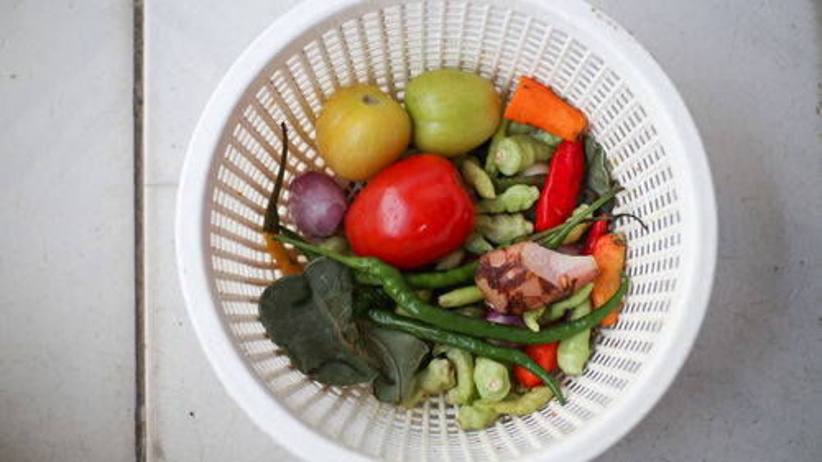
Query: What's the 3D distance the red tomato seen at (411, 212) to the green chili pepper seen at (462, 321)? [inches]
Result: 2.3 inches.
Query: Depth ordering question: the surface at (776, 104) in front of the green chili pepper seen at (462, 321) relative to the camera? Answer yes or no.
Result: No.
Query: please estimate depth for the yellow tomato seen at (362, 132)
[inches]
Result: 15.0 inches.
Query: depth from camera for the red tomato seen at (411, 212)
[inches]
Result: 14.9 inches.
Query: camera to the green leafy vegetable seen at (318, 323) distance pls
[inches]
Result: 15.0 inches.
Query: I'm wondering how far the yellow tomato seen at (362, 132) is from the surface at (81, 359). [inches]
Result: 9.6 inches.
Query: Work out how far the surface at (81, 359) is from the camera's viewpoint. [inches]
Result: 19.4 inches.
